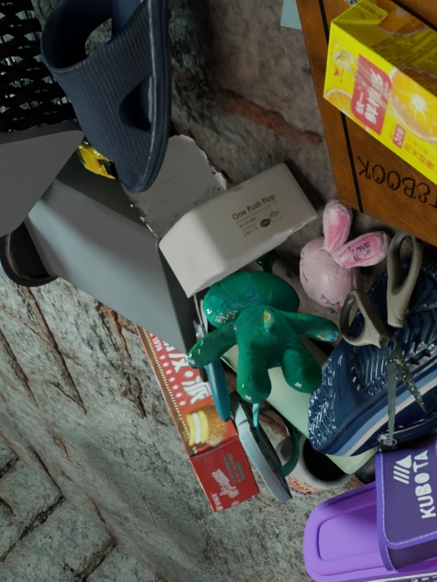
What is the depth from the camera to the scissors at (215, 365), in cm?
79.9
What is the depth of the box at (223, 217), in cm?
66.6
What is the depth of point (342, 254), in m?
0.626
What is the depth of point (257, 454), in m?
0.805
